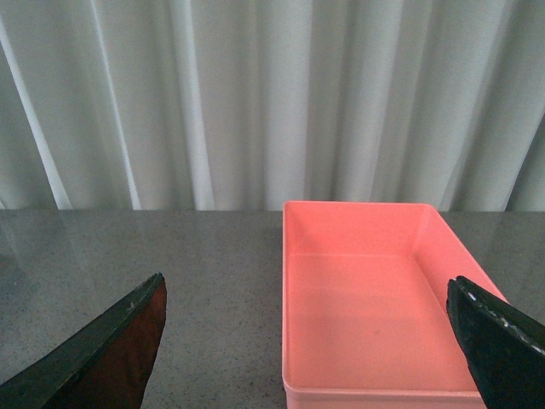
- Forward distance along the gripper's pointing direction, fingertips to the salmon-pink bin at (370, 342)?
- Estimated 21.7cm.
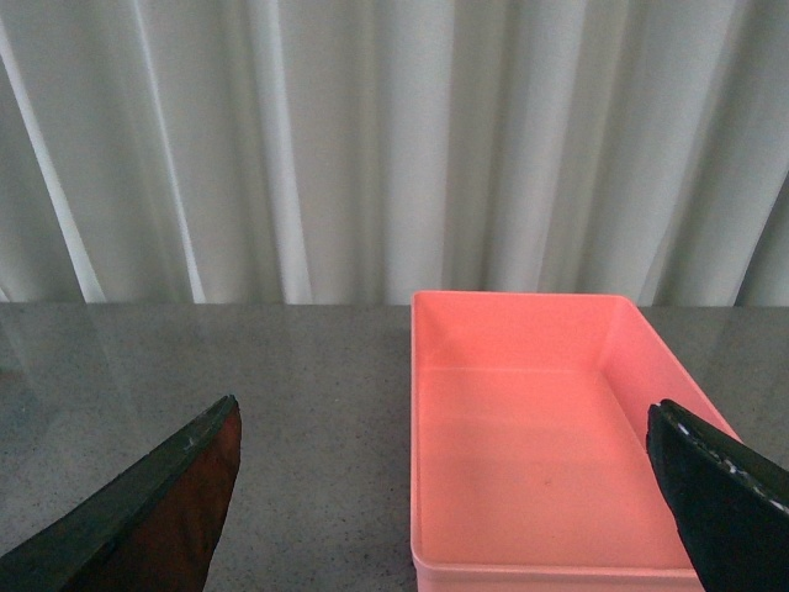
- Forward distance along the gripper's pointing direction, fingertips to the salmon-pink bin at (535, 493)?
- Estimated 21.9cm.
